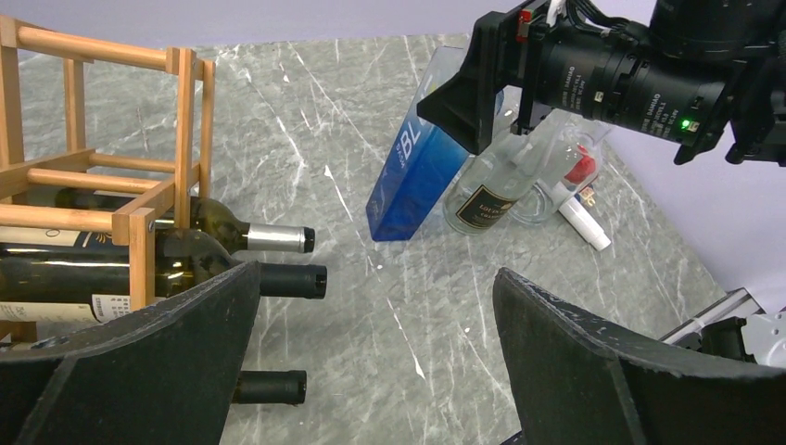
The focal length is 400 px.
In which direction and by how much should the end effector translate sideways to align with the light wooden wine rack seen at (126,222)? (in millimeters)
left 151mm
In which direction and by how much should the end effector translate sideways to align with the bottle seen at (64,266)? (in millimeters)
left 209mm
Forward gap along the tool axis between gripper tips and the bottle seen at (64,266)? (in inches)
2.4in
